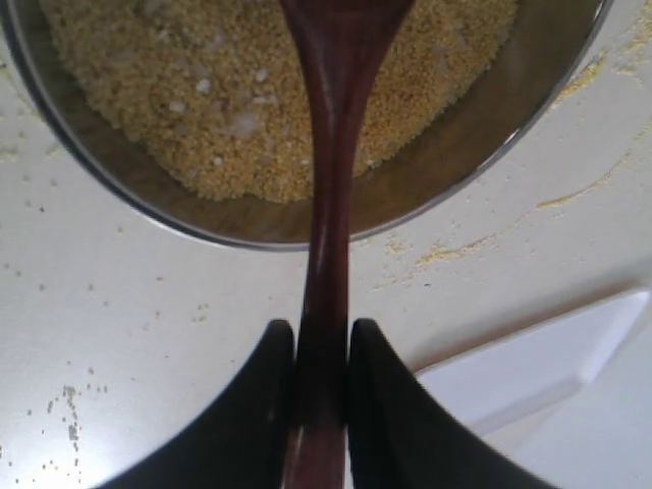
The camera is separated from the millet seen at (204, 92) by 125 mm.
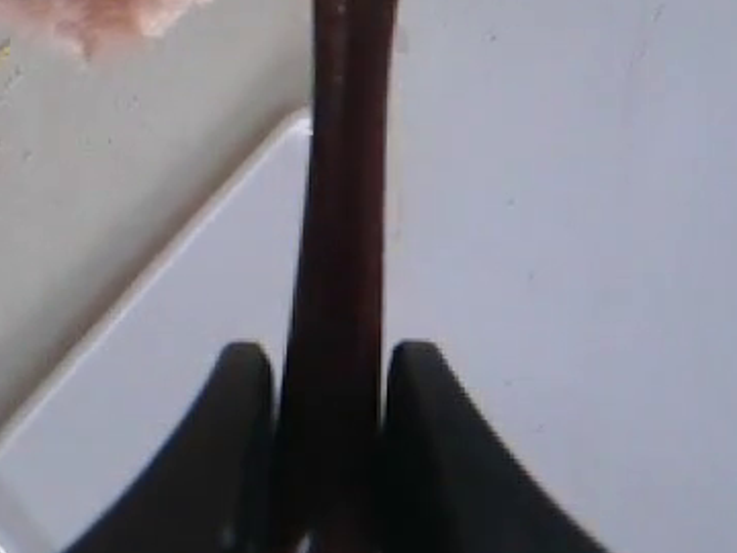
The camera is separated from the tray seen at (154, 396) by 512 mm.
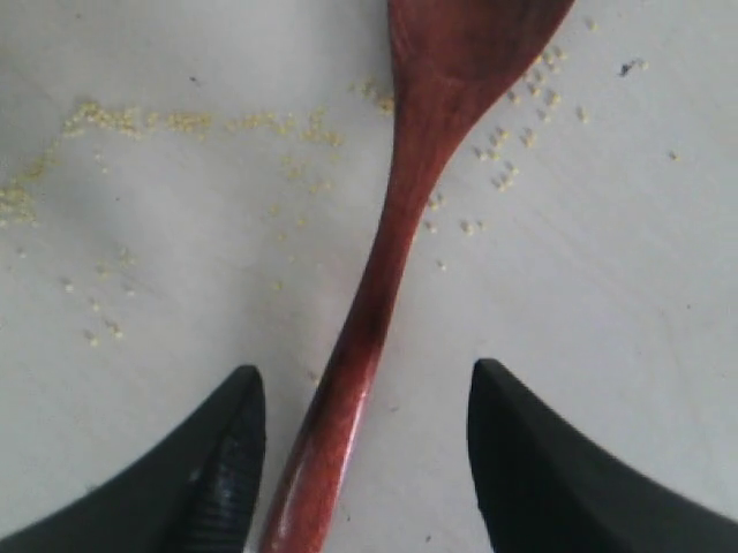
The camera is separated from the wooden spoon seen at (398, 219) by 136 mm.
